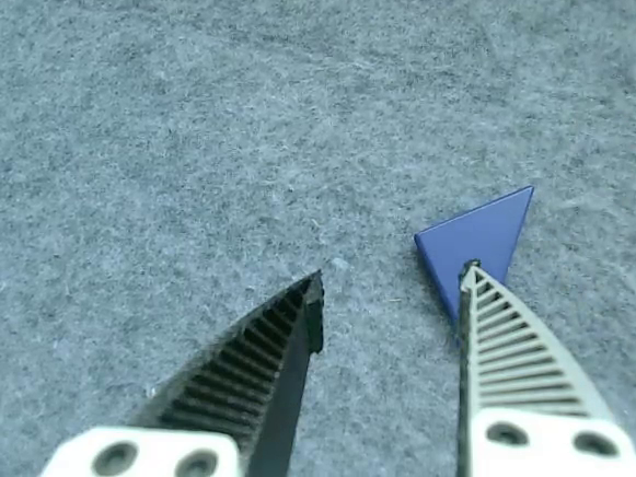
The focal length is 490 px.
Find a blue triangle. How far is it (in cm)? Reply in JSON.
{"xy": [485, 233], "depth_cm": 17.4}
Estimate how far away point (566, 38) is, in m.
0.21
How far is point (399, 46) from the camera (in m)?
0.21
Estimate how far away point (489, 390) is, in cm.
8.2
